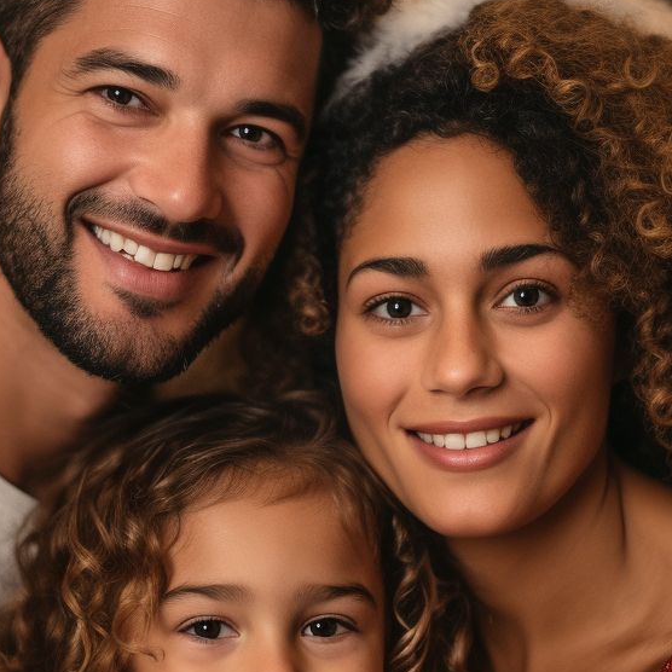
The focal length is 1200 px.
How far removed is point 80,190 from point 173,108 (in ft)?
0.61

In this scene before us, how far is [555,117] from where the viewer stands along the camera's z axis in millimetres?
1664

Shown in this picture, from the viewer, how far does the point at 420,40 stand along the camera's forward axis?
1808mm

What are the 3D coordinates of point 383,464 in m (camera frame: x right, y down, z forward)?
(0.07, 0.18, 1.67)

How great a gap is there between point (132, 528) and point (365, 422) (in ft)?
1.14

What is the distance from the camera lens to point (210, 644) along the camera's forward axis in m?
1.51

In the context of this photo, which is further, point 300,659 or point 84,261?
point 84,261

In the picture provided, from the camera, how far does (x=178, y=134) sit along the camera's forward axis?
173 centimetres

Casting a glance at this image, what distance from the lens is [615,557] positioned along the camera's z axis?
1732 millimetres

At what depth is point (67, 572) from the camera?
165 centimetres

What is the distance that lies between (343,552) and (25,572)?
49 centimetres

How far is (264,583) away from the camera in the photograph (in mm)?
1505

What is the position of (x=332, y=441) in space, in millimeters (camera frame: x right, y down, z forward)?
(-5, 152, 1731)

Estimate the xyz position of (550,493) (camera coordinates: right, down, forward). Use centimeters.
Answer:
(28, 21, 159)

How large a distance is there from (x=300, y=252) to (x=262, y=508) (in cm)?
50

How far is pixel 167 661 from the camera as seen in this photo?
1.52 meters

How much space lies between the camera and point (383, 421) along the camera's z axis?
162 centimetres

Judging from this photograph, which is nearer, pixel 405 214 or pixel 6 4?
pixel 405 214

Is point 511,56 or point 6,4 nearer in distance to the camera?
point 511,56

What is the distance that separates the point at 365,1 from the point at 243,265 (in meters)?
0.46

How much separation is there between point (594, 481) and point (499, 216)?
1.39 ft
